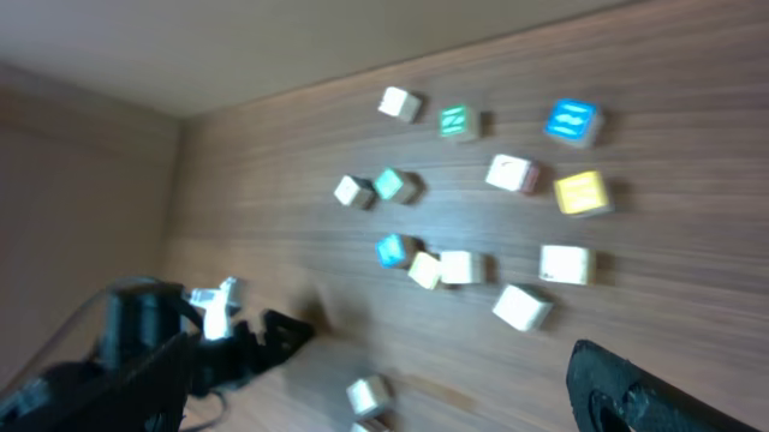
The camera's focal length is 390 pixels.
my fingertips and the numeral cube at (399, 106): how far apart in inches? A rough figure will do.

15

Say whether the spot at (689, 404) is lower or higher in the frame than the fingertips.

lower

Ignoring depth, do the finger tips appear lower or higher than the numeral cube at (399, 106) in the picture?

lower

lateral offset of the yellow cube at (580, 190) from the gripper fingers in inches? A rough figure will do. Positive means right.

6

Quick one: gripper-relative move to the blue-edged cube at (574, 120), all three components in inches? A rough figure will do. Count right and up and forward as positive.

[6, 0, 10]

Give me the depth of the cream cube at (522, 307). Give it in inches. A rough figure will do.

13

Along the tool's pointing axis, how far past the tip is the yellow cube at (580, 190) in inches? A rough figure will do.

9

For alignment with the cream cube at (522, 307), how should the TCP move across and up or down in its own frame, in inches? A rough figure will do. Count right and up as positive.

[5, -5]

